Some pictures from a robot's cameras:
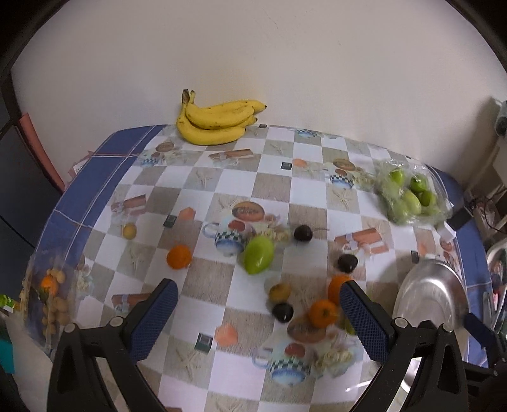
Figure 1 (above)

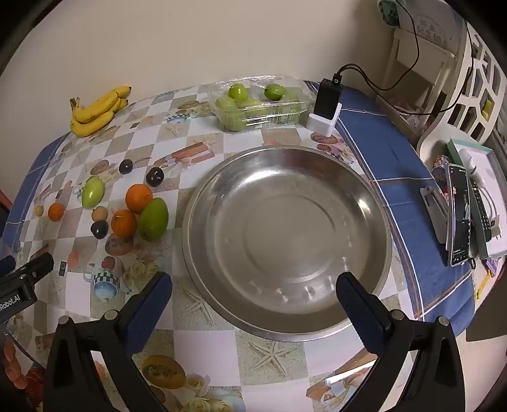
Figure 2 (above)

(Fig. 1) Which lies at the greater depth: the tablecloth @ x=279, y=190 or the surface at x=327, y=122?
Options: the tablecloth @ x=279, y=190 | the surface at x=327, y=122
the surface at x=327, y=122
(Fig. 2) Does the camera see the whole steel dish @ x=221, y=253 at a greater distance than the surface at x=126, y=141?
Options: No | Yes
No
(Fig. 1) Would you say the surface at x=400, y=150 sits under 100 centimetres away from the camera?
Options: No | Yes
Yes
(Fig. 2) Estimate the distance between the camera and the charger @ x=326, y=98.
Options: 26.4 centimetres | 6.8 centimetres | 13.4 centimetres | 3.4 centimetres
26.4 centimetres
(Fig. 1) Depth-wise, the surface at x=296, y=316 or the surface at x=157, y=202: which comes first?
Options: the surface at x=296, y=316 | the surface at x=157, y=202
the surface at x=296, y=316
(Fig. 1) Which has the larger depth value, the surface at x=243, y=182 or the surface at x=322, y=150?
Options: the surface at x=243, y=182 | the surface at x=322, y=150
the surface at x=322, y=150
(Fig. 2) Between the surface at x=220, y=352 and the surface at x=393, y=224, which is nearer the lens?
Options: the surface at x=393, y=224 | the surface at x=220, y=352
the surface at x=220, y=352
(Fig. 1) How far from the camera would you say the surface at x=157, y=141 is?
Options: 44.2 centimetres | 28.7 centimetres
44.2 centimetres
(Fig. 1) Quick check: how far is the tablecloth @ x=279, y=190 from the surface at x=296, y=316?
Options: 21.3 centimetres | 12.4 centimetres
21.3 centimetres
